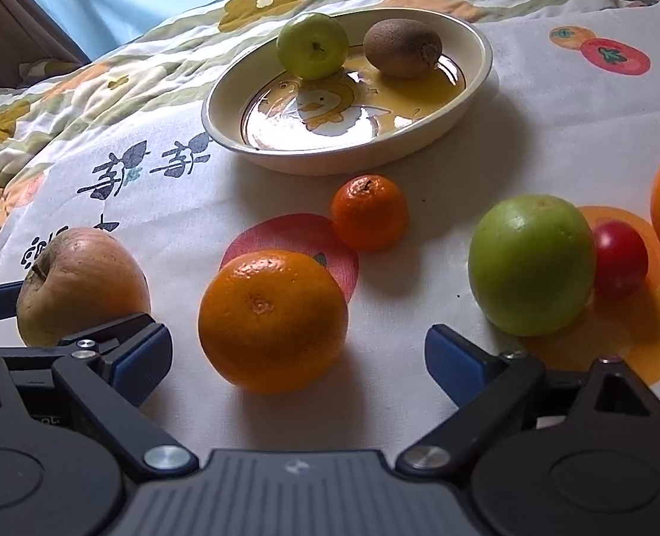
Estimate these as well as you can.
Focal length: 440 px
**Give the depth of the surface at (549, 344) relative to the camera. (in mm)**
Approx. 162 millimetres.

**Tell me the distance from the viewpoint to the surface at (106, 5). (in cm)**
Approx. 128.3 centimetres.

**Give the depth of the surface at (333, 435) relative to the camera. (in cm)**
Approx. 16.5 centimetres.

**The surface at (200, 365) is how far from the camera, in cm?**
Approx. 20.0 centimetres.

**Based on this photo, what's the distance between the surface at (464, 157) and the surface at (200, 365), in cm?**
Approx. 18.2 centimetres.

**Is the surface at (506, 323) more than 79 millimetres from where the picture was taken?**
Yes.

